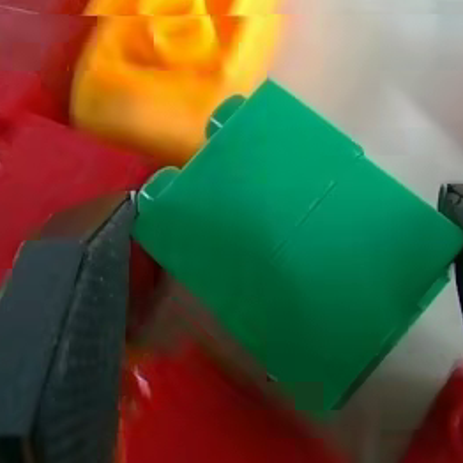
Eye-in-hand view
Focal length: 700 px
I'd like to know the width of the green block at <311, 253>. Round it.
Close to 4 cm.
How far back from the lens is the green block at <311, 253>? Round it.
Depth: 10 cm.
